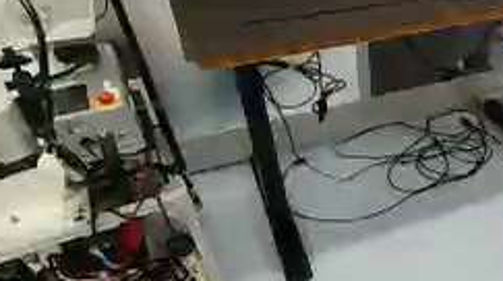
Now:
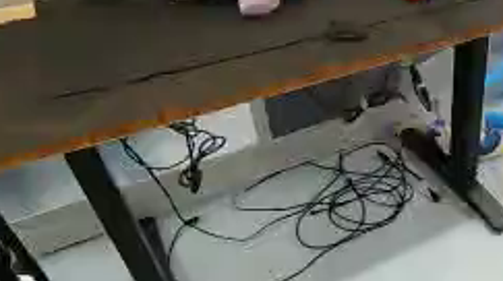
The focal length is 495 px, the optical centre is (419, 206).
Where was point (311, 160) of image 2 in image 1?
[402, 120]
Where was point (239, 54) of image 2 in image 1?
[378, 3]
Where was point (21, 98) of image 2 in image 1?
[223, 21]
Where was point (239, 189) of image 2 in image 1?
[338, 139]
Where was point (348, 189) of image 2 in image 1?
[434, 146]
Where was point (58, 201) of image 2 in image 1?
[199, 132]
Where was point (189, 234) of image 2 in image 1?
[299, 169]
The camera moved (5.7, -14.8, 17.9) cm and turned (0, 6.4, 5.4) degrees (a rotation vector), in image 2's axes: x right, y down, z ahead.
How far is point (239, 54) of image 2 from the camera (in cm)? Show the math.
Same point in image 1: (378, 3)
Lens distortion: small
Corrected for the turn = (378, 3) rotated by (0, -6.4, -5.4) degrees = (302, 7)
Disparity in x = 302 - 239 = 63 px
Pixels from centre = 302 - 419 = -117 px
Depth = (focal length · move right - pixels from centre · move ahead) / disparity = (495 · 5.7 - (-117) · 17.9) / 63 = (2821.5 - (-2094.3)) / 63 = 4915.8 / 63 = 78.0 cm
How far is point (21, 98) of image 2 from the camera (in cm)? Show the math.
Same point in image 1: (223, 21)
Lens distortion: small
Corrected for the turn = (223, 21) rotated by (0, -6.4, -5.4) degrees = (138, 34)
Disparity in x = 138 - 21 = 117 px
Pixels from centre = 138 - 419 = -281 px
Depth = (focal length · move right - pixels from centre · move ahead) / disparity = (495 · 5.7 - (-281) · 17.9) / 117 = (2821.5 - (-5029.9)) / 117 = 7851.4 / 117 = 67.1 cm
